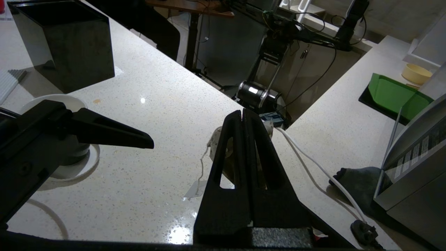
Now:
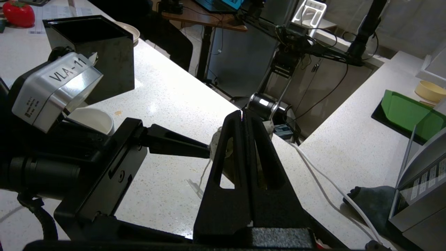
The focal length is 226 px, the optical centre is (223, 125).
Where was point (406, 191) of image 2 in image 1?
[391, 170]
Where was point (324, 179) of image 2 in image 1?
[310, 162]
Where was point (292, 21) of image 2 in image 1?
[280, 5]
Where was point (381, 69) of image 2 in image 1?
[369, 53]
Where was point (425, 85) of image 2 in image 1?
[412, 68]
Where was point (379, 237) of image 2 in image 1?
[364, 216]
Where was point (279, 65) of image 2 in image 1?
[268, 51]
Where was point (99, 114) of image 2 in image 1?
[73, 102]
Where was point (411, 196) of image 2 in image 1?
[395, 175]
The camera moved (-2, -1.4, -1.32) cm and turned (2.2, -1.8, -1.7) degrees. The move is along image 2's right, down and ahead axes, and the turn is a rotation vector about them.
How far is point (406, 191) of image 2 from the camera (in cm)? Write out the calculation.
In image 1: (391, 170)
Lens distortion: small
Without the rotation = (391, 170) rotated by (-2.2, 1.8, 1.7) degrees = (402, 186)
Parallax in y = 186 - 191 = -5 px, too small to triangulate
Estimated depth ≈ 45.0 cm
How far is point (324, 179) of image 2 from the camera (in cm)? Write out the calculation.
In image 1: (310, 162)
Lens distortion: small
Without the rotation = (310, 162) rotated by (-2.2, 1.8, 1.7) degrees = (318, 174)
Parallax in x = 318 - 324 = -6 px, too small to triangulate
Estimated depth ≈ 51.9 cm
